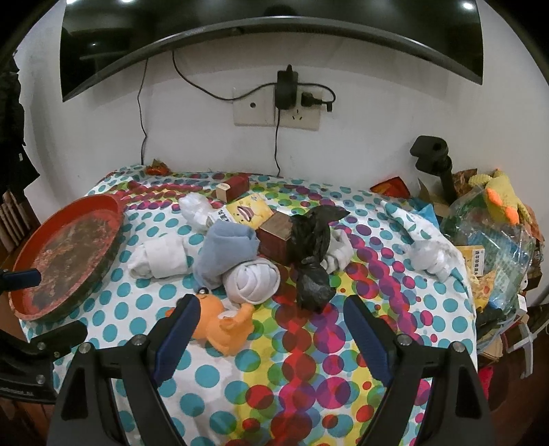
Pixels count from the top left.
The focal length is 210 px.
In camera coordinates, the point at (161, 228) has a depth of 32.2 cm.
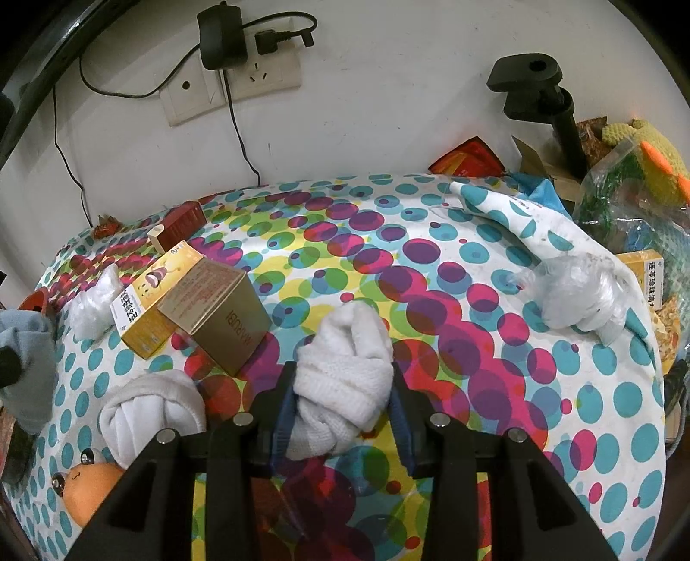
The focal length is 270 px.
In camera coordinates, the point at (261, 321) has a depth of 14.8 cm.
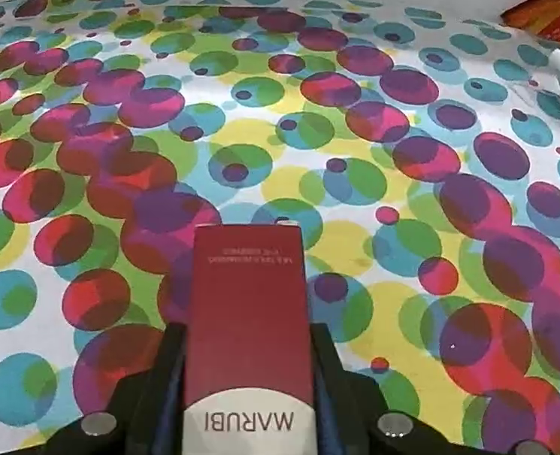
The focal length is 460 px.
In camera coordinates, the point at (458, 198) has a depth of 16.9 cm.
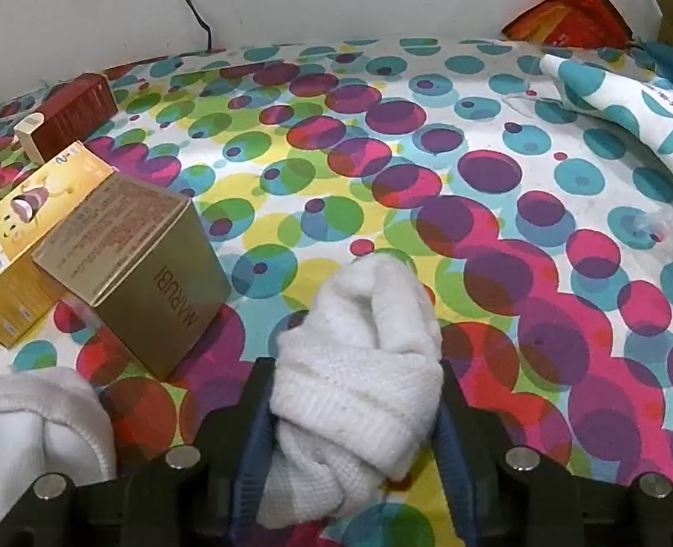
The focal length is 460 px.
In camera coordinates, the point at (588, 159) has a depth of 18.3 cm.
